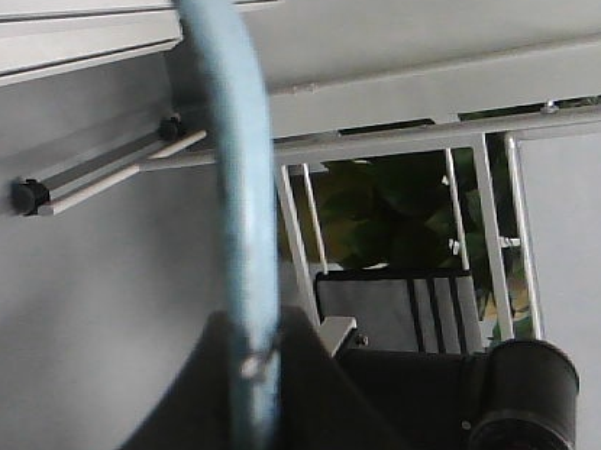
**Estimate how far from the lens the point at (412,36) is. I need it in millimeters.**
1485

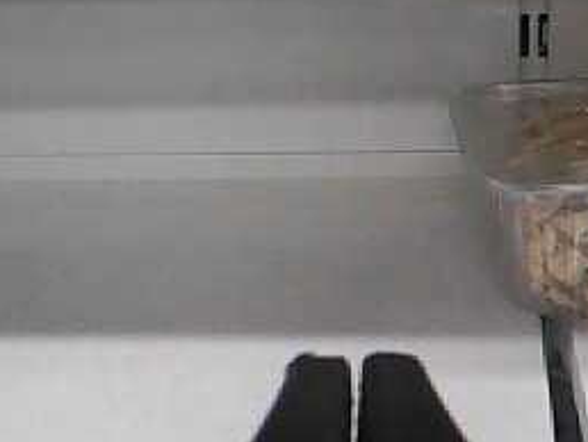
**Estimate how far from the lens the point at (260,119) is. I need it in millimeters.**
744

